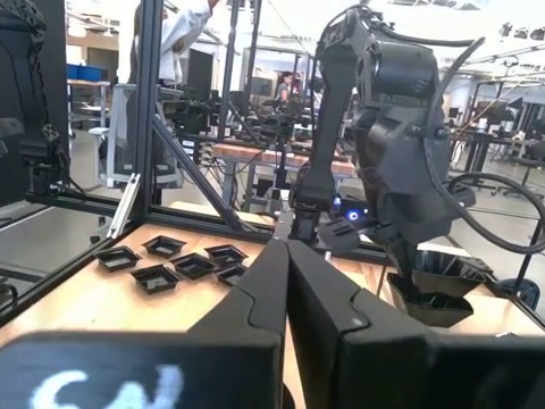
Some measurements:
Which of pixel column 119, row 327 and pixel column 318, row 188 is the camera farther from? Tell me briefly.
Pixel column 318, row 188, I'd say.
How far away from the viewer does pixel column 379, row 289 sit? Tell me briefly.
63.3 cm.
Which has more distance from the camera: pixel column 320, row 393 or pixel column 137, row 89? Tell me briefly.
Pixel column 137, row 89 is farther.
